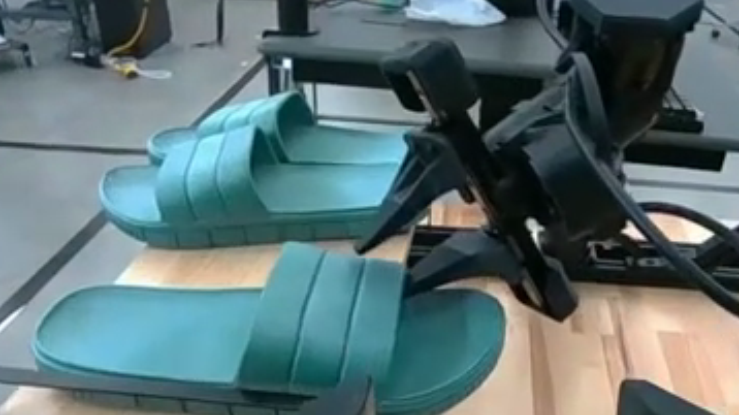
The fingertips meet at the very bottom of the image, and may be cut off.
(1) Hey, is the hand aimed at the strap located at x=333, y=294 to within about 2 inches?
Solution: nope
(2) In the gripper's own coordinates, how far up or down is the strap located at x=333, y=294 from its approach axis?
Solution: down 2.6 inches
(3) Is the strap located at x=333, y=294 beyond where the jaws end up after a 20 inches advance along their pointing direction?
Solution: nope
